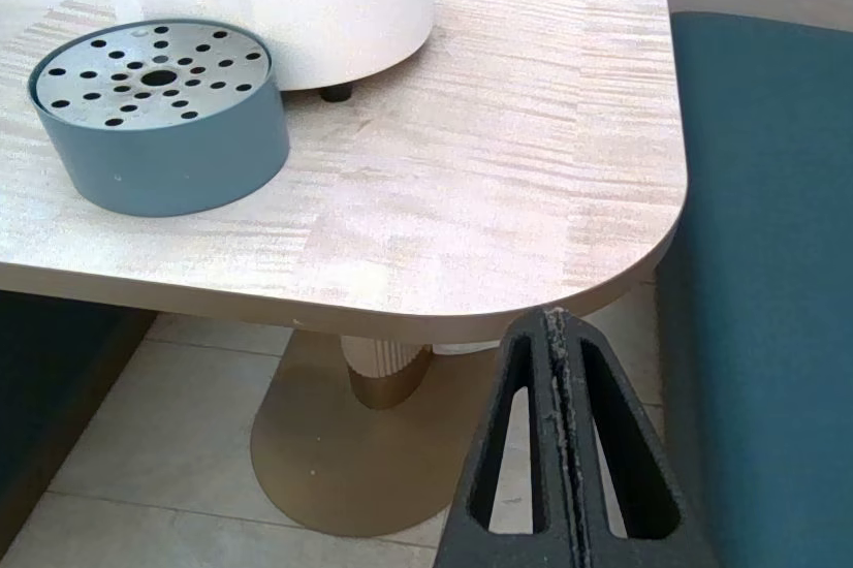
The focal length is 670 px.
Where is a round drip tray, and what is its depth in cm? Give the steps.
Pixel: (153, 93)
Opposite edges: (53, 142), (277, 91)
Size in the image = √((277 − 53)² + (142 − 91)²) = 230 px
Real size ≈ 11.0 cm
Depth = focal length × real size ÷ size in the image = 670 × 11.0 ÷ 230 = 32.0 cm
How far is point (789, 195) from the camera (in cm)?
80.8
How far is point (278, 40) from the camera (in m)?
0.39
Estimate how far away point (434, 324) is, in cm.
30.3
